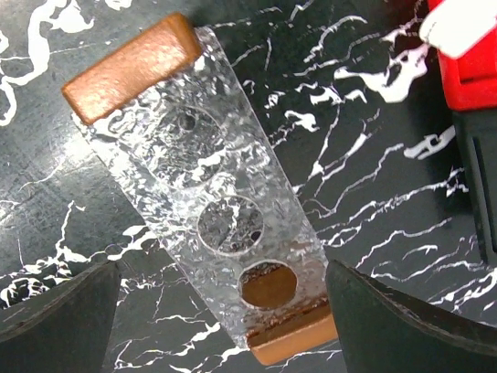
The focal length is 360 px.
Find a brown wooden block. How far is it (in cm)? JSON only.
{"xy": [168, 46], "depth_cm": 14.0}
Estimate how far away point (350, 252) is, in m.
0.280
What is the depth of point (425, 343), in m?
0.076
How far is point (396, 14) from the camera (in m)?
0.206
